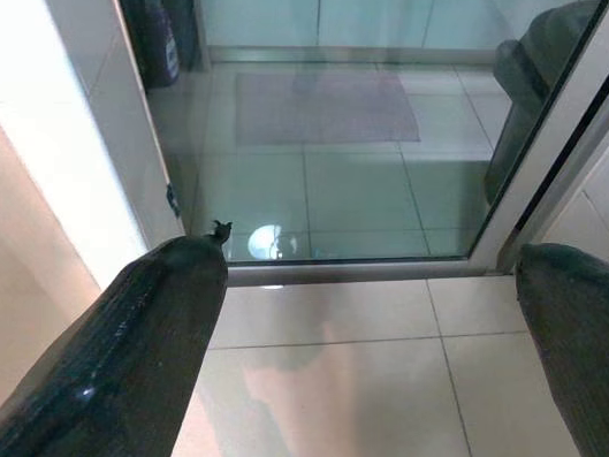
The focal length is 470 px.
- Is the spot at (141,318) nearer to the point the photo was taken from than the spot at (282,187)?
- Yes.
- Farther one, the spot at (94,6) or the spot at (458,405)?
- The spot at (458,405).
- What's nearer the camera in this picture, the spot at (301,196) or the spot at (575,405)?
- The spot at (575,405).
